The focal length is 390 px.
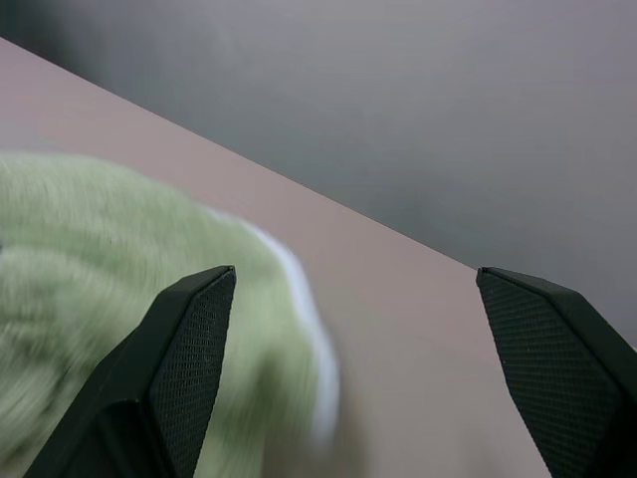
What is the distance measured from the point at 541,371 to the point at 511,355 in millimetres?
13

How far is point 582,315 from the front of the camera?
0.232 ft

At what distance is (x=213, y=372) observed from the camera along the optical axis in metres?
0.089

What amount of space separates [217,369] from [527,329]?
68 millimetres

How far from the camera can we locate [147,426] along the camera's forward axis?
58 mm

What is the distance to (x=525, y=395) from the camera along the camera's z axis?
8.1cm

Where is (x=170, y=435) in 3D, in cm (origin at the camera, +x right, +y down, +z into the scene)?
(-2.3, 3.2, 6.3)

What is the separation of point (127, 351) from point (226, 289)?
0.119 ft

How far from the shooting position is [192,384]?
0.074m

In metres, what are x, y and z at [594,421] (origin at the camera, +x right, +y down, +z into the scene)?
(0.045, 0.029, 0.062)

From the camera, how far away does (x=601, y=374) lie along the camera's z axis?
61 mm

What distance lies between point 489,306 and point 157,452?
8.0 cm

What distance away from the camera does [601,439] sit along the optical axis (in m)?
0.061

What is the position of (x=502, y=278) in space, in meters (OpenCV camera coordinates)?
(0.044, 0.009, 0.092)

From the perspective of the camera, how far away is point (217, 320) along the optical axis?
0.303 ft

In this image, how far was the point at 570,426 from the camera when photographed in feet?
0.223
